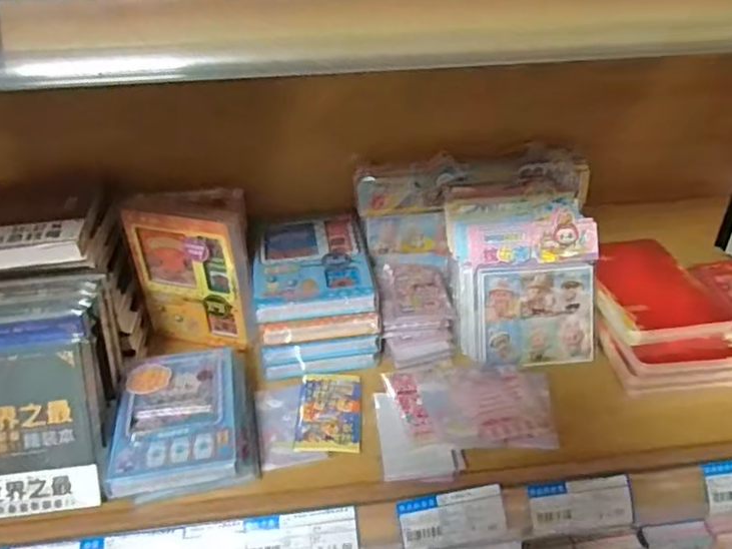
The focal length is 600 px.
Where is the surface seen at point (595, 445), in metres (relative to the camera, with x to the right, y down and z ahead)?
(0.185, 0.138, 0.485)

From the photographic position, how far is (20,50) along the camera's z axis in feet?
0.761

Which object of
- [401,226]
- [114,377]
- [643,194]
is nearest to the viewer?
[114,377]

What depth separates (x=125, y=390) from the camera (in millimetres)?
488

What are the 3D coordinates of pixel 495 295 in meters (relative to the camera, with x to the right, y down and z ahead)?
(0.118, 0.019, 0.549)

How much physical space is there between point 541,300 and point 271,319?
0.245 meters

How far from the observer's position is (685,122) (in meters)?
0.635

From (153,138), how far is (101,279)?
0.237m

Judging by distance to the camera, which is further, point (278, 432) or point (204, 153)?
point (204, 153)

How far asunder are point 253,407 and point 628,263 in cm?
38.8

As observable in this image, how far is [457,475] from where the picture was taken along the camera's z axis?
0.457 meters

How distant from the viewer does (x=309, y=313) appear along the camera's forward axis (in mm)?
516

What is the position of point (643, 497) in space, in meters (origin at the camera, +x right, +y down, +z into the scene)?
(0.320, 0.257, 0.693)

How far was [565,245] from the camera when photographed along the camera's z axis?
1.798 ft

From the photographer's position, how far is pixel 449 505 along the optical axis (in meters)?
0.444

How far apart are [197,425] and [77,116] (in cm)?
34.3

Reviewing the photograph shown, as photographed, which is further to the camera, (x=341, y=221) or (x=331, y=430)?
(x=341, y=221)

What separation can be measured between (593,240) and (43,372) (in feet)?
1.525

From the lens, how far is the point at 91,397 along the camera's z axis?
0.441 m

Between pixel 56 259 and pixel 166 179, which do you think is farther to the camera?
pixel 166 179

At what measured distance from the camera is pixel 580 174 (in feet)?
1.990

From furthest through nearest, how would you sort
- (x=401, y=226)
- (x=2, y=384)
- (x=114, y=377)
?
1. (x=401, y=226)
2. (x=114, y=377)
3. (x=2, y=384)

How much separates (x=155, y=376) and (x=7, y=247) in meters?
0.150
